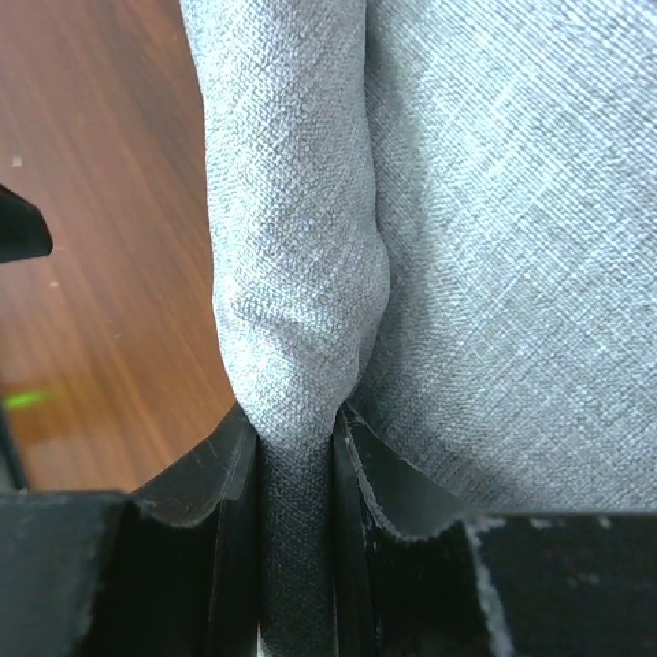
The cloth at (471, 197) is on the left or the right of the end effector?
Hmm, right.

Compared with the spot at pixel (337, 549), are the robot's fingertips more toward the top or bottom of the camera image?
The robot's fingertips are closer to the top edge than the spot at pixel (337, 549).

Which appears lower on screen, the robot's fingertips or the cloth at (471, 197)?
The robot's fingertips are lower in the photo.

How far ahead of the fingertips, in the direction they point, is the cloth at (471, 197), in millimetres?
It's 11 mm.

